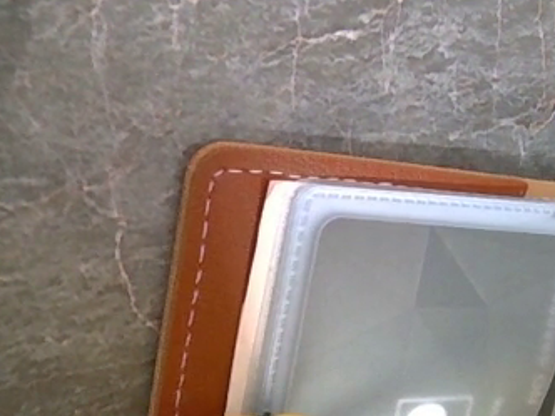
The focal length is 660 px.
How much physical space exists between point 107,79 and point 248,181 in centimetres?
2.2

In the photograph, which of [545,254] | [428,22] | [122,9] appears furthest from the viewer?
[545,254]

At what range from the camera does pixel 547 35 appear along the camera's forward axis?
109 millimetres

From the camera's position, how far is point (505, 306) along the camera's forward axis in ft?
0.375

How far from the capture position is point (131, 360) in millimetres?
86

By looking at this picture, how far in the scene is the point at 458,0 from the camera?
0.320 ft

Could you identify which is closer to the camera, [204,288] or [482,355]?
[204,288]

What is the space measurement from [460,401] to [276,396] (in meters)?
0.037

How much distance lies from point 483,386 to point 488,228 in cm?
2.9

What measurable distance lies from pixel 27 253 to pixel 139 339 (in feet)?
0.063

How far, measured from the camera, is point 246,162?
8.4cm

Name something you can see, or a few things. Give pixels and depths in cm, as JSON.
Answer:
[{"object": "grey credit card", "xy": [432, 308], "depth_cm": 10.6}]

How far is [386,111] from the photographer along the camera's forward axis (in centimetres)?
9.6

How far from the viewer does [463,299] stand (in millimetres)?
109

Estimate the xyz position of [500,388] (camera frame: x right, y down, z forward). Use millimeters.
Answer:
(40, 32, 118)

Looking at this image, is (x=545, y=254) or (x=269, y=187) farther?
(x=545, y=254)

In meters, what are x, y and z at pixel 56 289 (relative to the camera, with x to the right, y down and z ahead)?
(-0.027, 0.010, 0.078)

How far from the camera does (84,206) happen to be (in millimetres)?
77
